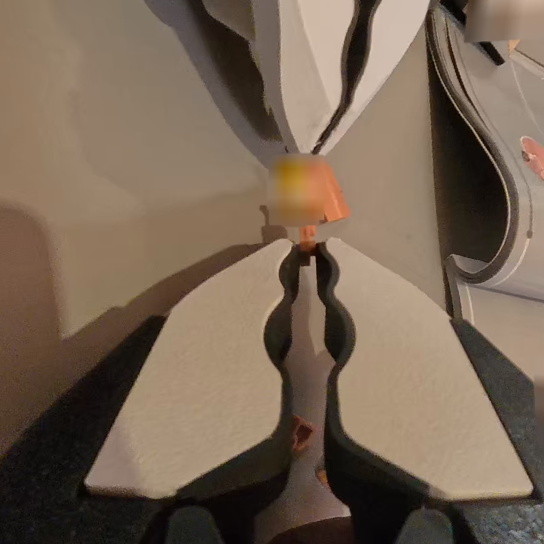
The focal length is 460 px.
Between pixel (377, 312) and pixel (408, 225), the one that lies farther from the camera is pixel (408, 225).
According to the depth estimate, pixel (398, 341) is 0.09 metres from the camera.
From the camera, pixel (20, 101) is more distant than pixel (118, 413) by 0.06 metres.
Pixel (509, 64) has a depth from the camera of 0.25 metres.
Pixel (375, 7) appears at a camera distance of 0.13 metres.
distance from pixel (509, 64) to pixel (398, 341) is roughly 0.24 metres
